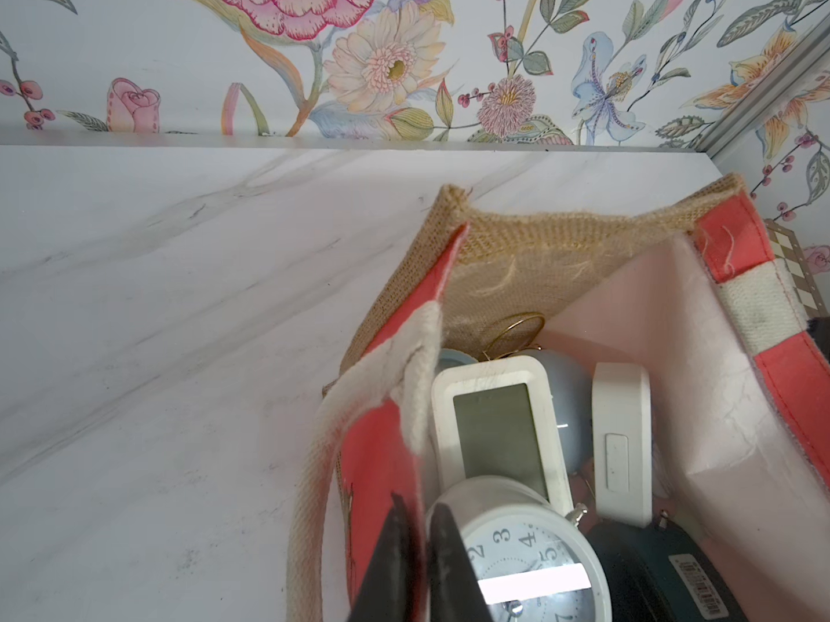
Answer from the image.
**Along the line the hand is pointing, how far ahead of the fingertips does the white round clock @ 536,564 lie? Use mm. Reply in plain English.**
The fingertips would draw even with the white round clock @ 536,564 after a forward move of 36 mm.

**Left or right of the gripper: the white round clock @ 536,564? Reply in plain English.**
Horizontally, the white round clock @ 536,564 is offset from the gripper to the right.

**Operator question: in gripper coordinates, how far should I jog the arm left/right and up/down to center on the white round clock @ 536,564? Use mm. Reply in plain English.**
To line the gripper up with the white round clock @ 536,564 in its own frame, it should move 47 mm to the right and 72 mm down.

